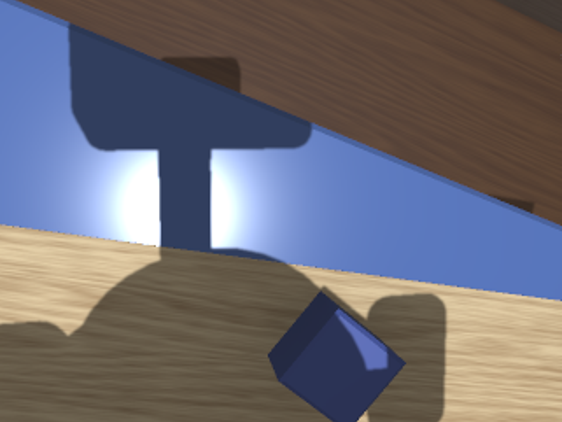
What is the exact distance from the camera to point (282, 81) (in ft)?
2.909

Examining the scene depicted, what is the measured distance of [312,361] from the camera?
18.0 cm

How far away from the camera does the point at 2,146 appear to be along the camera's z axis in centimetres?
19.1

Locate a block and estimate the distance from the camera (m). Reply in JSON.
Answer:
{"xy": [333, 361], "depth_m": 0.181}

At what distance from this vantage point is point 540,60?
37.02 inches

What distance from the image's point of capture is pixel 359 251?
0.210 m
